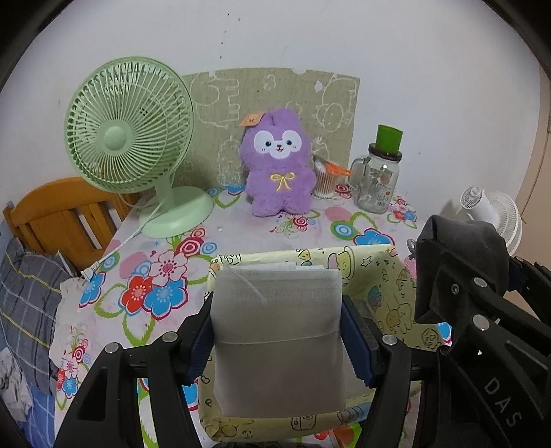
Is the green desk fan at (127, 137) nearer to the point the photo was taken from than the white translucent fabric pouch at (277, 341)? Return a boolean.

false

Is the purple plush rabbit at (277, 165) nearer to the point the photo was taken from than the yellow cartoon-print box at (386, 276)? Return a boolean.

false

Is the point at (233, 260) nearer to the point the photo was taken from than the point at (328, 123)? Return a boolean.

true

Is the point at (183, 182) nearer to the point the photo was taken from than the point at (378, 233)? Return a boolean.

false

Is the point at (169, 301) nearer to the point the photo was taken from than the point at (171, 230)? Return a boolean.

true

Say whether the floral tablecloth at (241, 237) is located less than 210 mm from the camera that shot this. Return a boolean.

false

